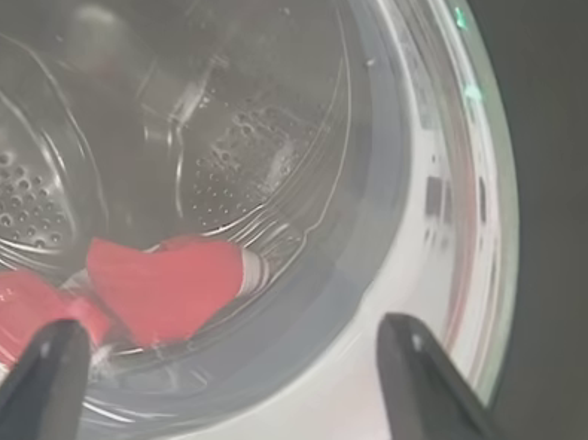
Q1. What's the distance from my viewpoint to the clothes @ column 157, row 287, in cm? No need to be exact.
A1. 40

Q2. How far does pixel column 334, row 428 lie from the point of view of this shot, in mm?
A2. 399

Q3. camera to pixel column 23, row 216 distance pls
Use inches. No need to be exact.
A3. 15

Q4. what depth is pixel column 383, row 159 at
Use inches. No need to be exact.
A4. 13

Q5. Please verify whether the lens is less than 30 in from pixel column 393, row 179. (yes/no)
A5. Yes

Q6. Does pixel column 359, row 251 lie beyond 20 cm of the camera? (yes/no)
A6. Yes

